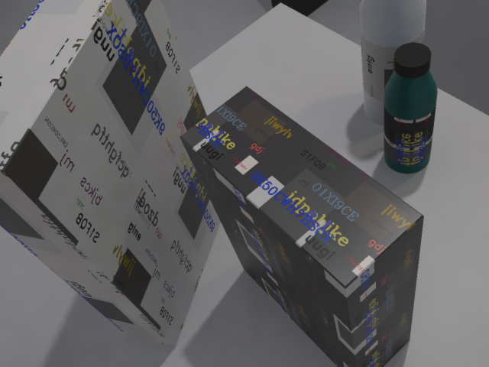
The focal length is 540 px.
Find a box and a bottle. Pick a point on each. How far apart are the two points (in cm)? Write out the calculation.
Box: at (311, 228), depth ≈ 30.3 cm
Bottle: at (409, 109), depth ≈ 47.7 cm
Offset in the image plane ≈ 14.2 cm
Depth offset = 47.7 − 30.3 = 17.4 cm
Distance = √(offset in the image plane² + depth offset²) = √(14.2² + 17.4²) = 22.5 cm
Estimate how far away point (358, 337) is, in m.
0.35
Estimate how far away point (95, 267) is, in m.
0.37
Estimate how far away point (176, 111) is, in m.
0.45
